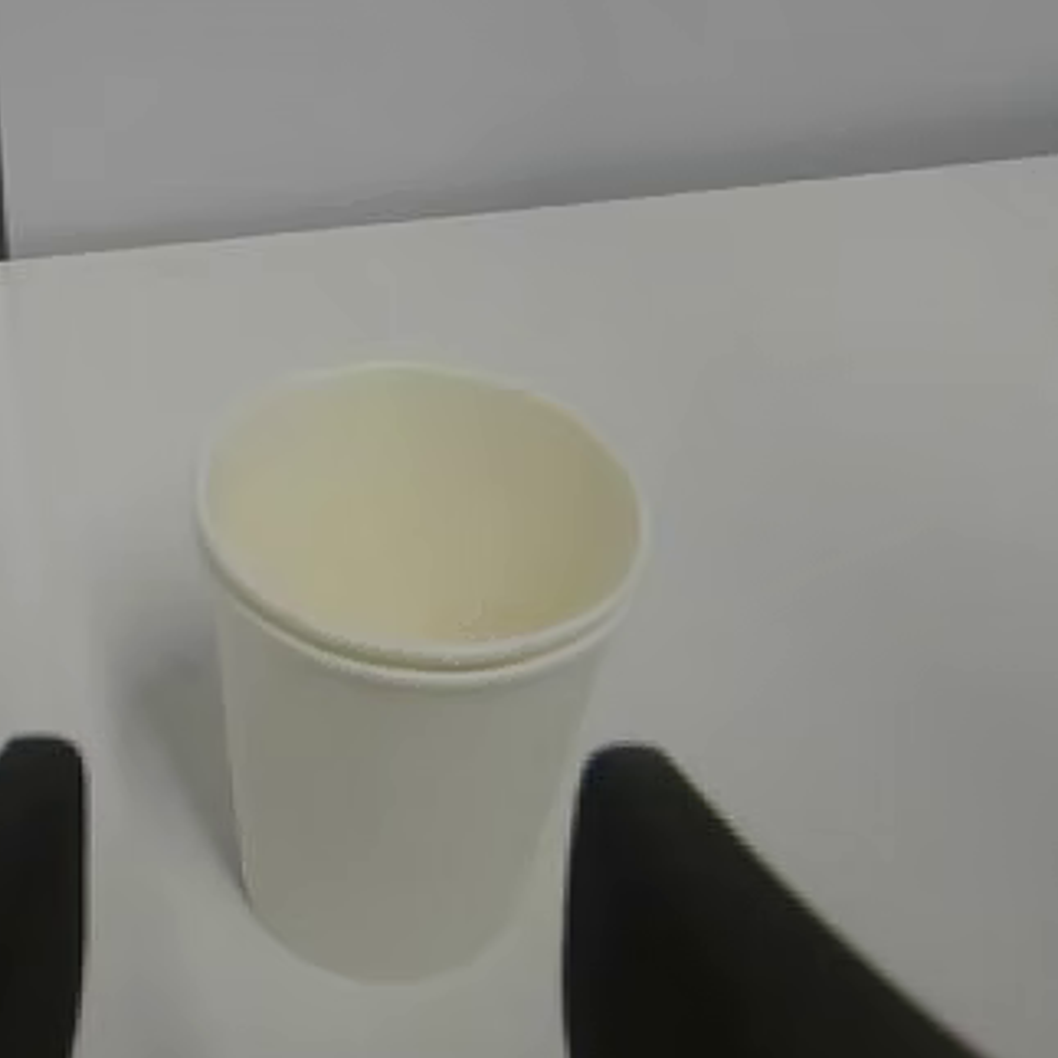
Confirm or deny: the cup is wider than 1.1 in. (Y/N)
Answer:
Y
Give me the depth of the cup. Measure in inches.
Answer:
roughly 11.5 in
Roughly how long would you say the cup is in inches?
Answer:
roughly 3.9 in
